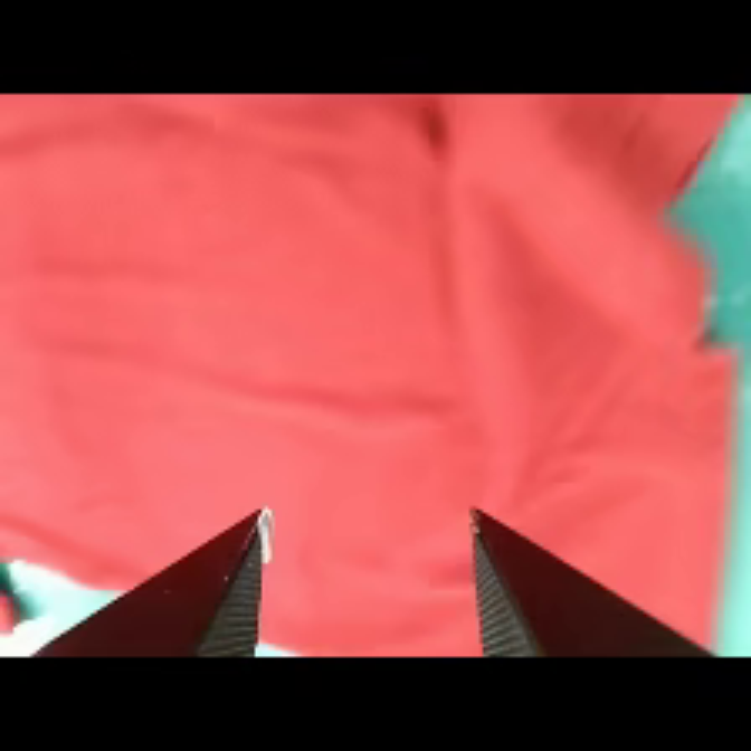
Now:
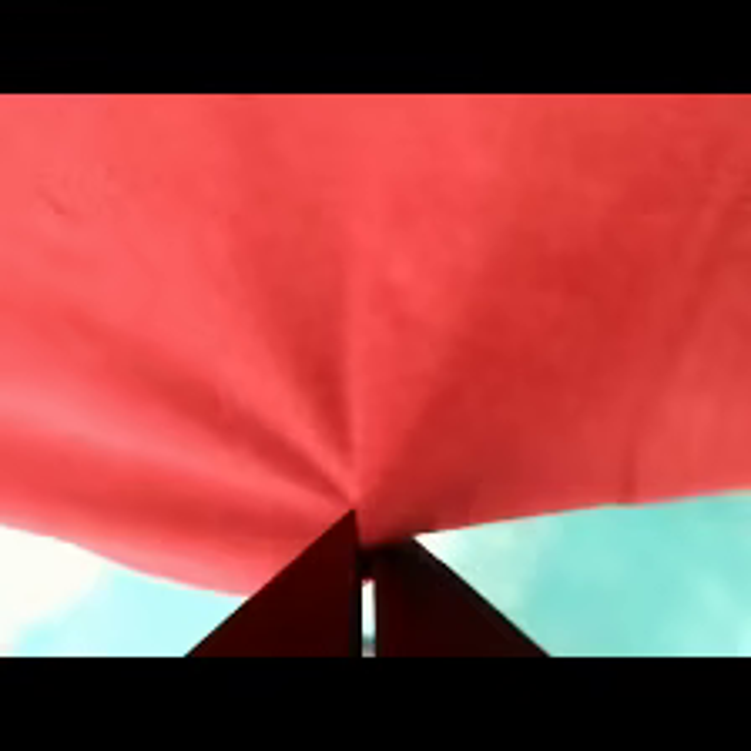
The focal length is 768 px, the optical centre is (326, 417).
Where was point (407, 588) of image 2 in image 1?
on the gripper
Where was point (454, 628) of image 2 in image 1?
on the gripper
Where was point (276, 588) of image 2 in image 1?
on the gripper
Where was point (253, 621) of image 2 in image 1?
on the gripper
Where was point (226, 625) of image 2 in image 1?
on the gripper
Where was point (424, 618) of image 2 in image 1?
on the gripper
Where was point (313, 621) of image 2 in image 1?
on the gripper
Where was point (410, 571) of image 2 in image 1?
on the gripper
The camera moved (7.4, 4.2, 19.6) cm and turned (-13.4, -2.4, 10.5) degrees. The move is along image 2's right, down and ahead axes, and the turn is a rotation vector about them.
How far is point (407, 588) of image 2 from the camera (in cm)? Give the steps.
Same point in image 1: it moves with the camera, so can't triangulate
Depth by eye ≈ 12.5 cm
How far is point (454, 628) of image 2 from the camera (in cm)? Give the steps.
Same point in image 1: it moves with the camera, so can't triangulate
Depth by eye ≈ 11.0 cm
